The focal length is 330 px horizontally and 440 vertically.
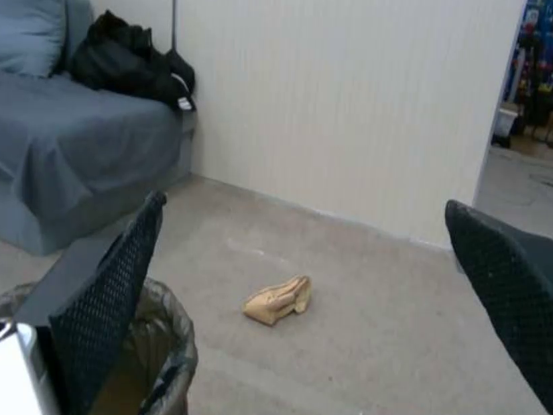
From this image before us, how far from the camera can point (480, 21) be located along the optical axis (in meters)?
1.142

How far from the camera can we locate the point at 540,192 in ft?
7.612

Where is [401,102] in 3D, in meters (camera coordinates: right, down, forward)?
(0.486, -0.302, 1.272)

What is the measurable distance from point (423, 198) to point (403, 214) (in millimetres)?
95

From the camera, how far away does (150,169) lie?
3.985ft

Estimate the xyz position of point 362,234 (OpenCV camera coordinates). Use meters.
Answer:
(0.353, 0.083, 1.346)

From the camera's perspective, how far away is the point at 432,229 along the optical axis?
1.338 m

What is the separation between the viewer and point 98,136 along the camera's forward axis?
0.967 metres

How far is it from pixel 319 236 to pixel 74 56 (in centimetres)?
113.4

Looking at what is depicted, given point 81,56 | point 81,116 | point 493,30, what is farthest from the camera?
point 81,56

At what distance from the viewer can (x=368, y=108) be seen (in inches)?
51.62

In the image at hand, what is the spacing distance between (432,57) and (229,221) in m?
0.882

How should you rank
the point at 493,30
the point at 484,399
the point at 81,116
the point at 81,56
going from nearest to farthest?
1. the point at 484,399
2. the point at 81,116
3. the point at 493,30
4. the point at 81,56

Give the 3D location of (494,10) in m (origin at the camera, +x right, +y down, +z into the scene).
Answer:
(0.751, -0.509, 1.124)

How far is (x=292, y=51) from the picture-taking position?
134.7 cm

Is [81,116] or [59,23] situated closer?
[81,116]

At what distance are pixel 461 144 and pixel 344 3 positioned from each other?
59.7 centimetres

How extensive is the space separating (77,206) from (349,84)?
0.995 m

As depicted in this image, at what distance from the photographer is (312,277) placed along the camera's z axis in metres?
1.045

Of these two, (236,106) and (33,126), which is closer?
(33,126)

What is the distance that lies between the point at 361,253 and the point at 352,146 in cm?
34.8

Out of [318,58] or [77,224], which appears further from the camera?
[318,58]

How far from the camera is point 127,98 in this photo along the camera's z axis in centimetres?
123.0
